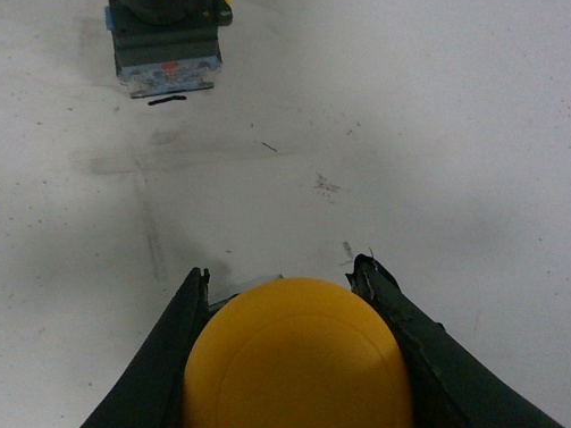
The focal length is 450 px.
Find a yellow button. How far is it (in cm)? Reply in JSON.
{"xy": [296, 360], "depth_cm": 7.0}
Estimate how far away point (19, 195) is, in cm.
15.8
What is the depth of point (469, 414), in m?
0.06
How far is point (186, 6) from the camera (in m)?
0.13
